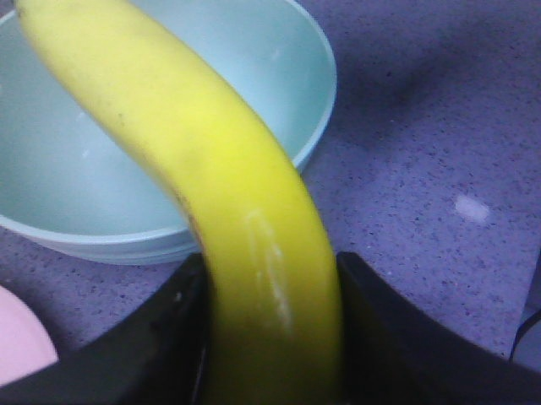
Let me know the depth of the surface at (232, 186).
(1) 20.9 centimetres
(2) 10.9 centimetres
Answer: 2
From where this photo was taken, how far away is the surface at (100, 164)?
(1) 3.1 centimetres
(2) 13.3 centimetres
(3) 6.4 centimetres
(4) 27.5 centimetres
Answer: 4
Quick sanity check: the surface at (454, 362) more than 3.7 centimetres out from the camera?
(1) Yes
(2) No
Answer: 1
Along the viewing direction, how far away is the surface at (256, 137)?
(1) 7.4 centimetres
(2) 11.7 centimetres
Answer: 2
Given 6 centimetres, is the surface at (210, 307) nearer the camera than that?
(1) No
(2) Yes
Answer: 1
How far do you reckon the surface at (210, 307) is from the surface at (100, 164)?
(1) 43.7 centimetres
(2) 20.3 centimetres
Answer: 2
